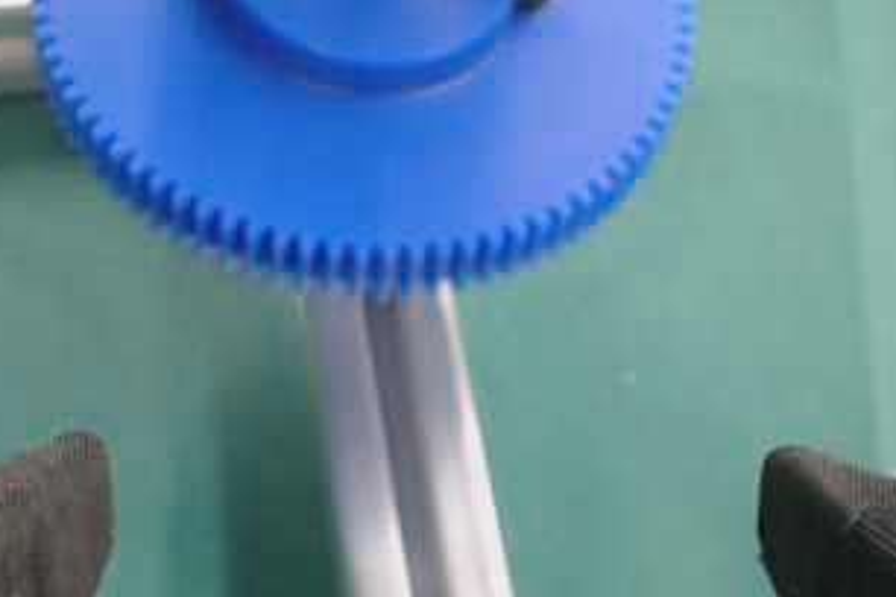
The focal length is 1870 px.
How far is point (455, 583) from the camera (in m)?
0.288
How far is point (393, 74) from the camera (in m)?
0.256
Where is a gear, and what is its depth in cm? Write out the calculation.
Pixel: (320, 98)
Edge pixels: (36, 19), (692, 19)
Size in the image = 692 - 36 = 656 px
Actual size ≈ 9.4 cm
Distance = focal length · actual size / size in the image = 1870 · 9.4 / 656 = 26.8 cm
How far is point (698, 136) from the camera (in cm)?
37.6
